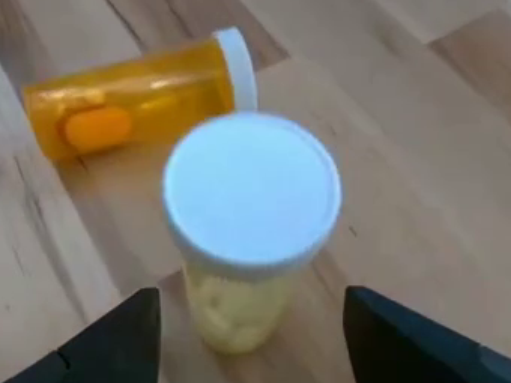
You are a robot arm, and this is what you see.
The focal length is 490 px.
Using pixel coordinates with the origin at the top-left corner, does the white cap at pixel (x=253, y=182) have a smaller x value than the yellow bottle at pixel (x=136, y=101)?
No.
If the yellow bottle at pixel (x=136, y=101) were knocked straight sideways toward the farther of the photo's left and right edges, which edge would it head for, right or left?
Right.
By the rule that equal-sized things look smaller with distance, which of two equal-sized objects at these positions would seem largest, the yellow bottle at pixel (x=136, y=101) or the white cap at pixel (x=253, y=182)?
The white cap.
